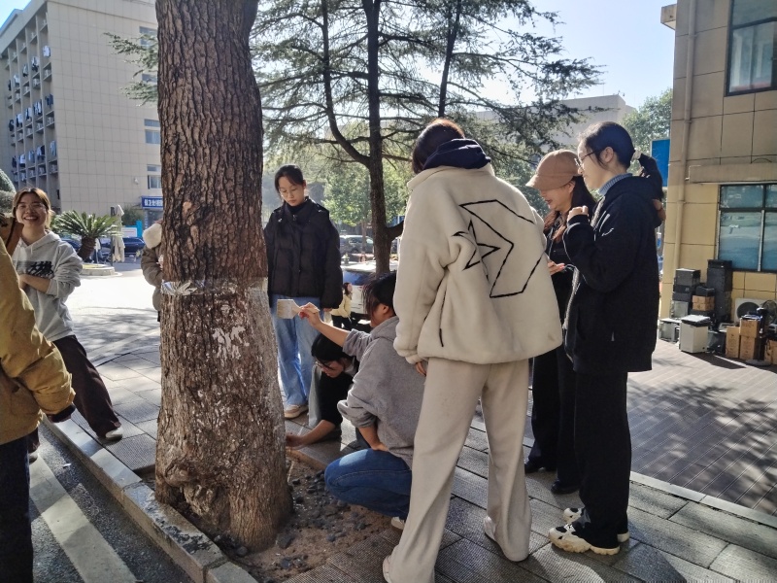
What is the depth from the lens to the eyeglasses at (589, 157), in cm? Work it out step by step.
Edge pixels: (577, 161), (602, 161)
Actual size across the view ~ 9.3 cm
Size in pixels = 602 - 577 = 25 px
Focal length ~ 580 px
Depth = focal length * actual size / size in pixels = 580 * 9.3 / 25 = 215.8 cm
